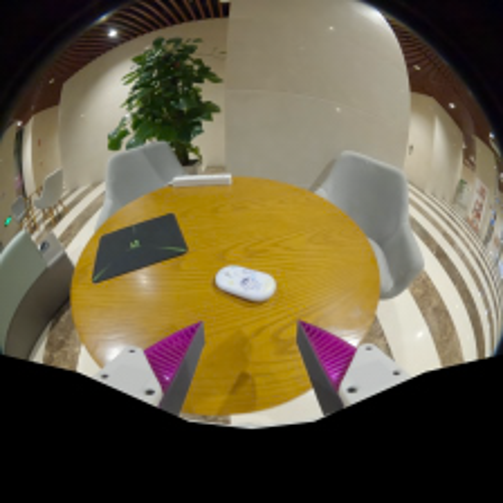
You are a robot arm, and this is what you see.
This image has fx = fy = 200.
The white mouse doesn't move, so does the potted plant have to travel farther from the camera or closer to the camera to get to it?
Answer: closer
Horizontal position check: is the potted plant right or left of the white mouse in the image?
Answer: left
With the gripper fingers opening to 1.3 inches, is the white mouse too wide to fit between them?
Answer: yes
Down or up in the picture: which way must the potted plant go to end up at the white mouse?
Answer: down
